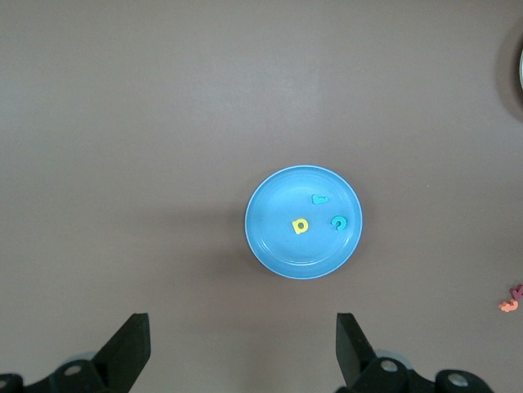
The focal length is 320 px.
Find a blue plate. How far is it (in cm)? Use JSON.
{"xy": [304, 217], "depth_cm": 55.2}
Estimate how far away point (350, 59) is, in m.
0.513
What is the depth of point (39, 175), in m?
0.540
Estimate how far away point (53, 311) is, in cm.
58.3
